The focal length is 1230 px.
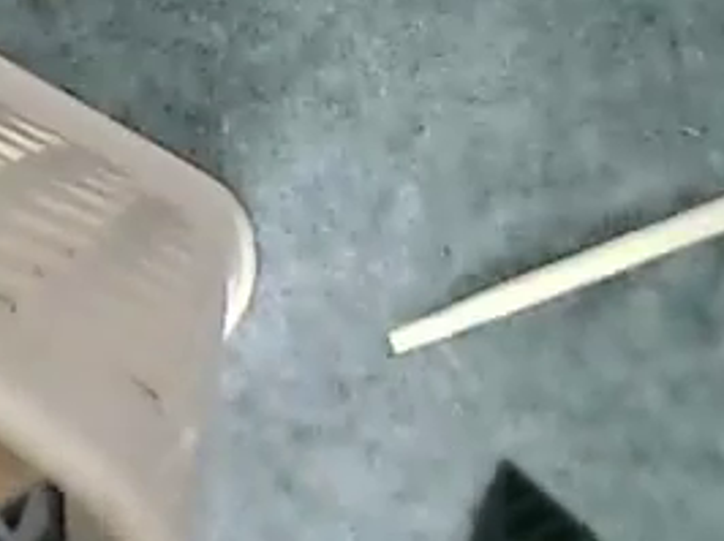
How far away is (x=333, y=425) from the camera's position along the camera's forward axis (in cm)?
24.5

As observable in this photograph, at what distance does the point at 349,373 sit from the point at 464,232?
35 millimetres

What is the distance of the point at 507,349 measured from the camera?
0.244 metres

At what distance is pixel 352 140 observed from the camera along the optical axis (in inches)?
9.24

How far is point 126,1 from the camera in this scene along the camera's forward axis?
0.755ft

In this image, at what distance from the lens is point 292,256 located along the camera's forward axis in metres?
0.239

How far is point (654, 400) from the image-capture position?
247 mm

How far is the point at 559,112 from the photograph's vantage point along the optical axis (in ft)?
0.772

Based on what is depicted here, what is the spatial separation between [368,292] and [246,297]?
23 millimetres

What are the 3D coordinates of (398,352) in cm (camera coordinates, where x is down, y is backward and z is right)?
(1.6, -24.3, 0.7)

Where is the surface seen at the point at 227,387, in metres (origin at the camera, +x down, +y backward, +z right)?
(0.023, -0.242, -0.026)

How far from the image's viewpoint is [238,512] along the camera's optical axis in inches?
9.75

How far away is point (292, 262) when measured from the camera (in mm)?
239

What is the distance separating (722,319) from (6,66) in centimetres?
14.2

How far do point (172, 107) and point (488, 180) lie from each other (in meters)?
0.060

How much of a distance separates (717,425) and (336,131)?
92mm

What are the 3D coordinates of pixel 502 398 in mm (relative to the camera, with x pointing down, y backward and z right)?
(25, -246, 27)

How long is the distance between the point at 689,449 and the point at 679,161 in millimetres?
56
